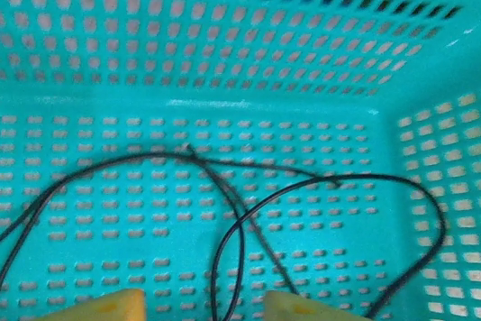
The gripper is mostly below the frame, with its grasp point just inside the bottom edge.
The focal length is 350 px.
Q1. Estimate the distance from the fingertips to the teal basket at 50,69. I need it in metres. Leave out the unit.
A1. 0.167

